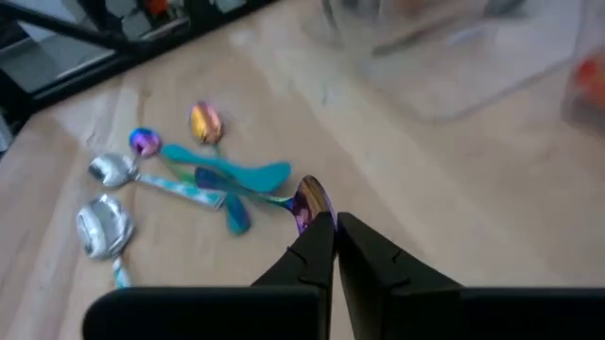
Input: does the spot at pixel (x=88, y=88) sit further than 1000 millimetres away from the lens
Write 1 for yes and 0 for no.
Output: 0
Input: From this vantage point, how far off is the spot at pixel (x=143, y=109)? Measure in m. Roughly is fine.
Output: Its depth is about 0.42 metres.
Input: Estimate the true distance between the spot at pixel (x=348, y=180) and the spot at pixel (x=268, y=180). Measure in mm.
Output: It's about 60 millimetres.
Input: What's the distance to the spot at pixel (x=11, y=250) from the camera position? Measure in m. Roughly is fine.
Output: It's roughly 0.29 metres from the lens.
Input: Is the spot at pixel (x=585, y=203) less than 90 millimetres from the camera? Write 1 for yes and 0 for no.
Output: 0
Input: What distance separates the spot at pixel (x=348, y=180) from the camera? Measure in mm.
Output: 224 millimetres.
